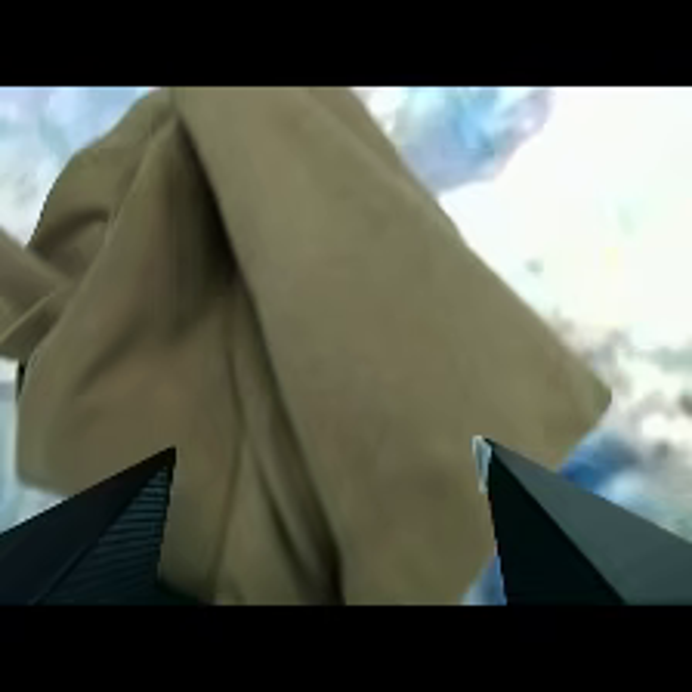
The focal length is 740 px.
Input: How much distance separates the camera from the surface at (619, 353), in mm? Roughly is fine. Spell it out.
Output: Two hundred thirty-nine millimetres
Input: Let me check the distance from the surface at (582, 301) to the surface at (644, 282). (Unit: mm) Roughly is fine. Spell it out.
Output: Twenty millimetres
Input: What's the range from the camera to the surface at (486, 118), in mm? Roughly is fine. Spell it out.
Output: Two hundred fifty-nine millimetres
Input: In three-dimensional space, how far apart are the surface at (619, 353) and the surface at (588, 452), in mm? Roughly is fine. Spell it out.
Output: Thirty-three millimetres
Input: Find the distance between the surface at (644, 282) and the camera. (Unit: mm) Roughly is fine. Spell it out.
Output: Two hundred thirty-eight millimetres
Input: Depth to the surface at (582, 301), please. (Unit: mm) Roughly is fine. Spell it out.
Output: Two hundred forty-four millimetres
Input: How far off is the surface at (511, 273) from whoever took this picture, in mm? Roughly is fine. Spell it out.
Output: Two hundred fifty-two millimetres
